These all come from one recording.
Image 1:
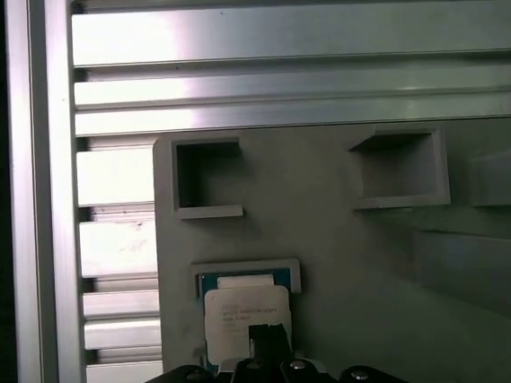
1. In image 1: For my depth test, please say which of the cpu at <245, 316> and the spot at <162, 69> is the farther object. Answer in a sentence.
The spot at <162, 69> lies farther out.
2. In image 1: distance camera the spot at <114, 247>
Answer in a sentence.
The spot at <114, 247> sits about 197 millimetres away.
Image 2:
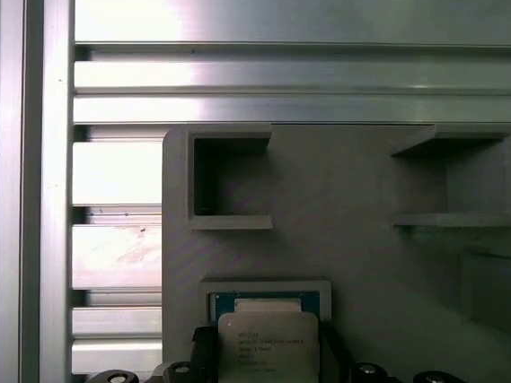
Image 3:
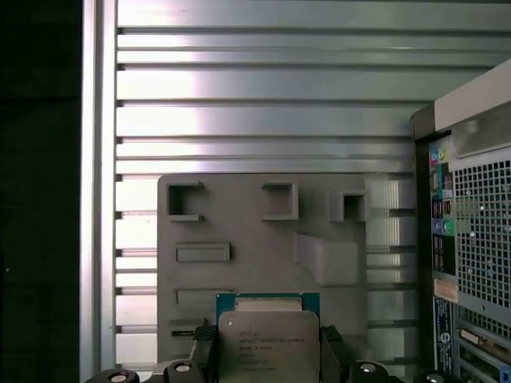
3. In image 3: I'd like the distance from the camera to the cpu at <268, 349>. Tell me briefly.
Approximately 147 millimetres.
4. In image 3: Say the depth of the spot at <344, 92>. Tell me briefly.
Maybe 394 millimetres.
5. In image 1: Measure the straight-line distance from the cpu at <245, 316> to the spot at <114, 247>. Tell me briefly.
Roughly 83 millimetres in a straight line.
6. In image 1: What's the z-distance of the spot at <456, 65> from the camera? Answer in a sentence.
That's 214 millimetres.
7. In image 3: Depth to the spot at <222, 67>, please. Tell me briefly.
Depth: 388 millimetres.
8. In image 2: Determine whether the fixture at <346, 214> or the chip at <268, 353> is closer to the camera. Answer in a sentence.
It's the chip.
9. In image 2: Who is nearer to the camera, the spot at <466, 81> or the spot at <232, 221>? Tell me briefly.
the spot at <232, 221>
